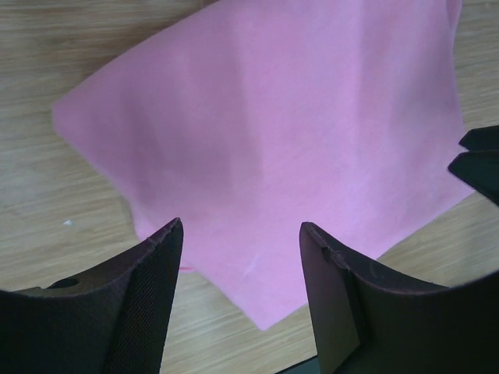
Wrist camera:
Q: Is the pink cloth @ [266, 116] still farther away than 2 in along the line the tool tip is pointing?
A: yes
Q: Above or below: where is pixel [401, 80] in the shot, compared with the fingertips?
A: above
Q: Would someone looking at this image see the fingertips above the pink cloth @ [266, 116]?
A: no
